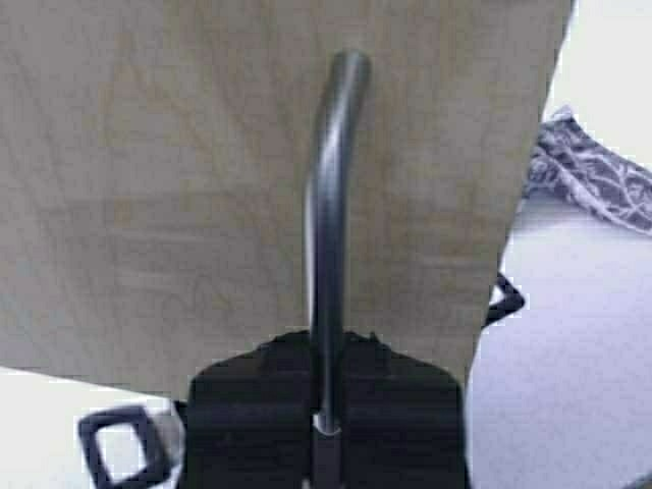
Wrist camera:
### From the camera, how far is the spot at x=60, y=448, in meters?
Around 0.612m.

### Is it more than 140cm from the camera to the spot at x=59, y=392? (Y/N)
N.

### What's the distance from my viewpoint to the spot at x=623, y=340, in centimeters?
Around 66.8cm.

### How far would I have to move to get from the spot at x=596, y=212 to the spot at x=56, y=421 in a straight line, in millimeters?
Around 609mm.

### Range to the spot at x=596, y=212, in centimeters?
Around 77.0cm.

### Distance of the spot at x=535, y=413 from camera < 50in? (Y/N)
Y.

